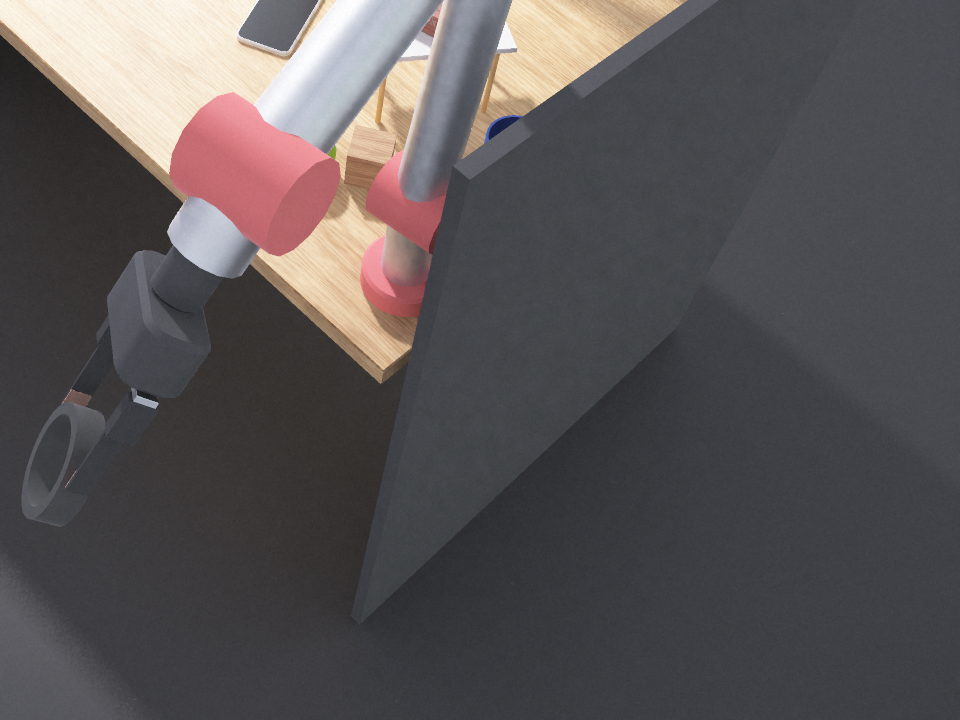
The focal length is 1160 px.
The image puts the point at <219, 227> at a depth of 80 cm.
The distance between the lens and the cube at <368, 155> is 143 cm.
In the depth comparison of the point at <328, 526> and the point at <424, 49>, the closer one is the point at <424, 49>.
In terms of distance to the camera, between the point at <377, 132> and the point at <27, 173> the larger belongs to the point at <27, 173>.
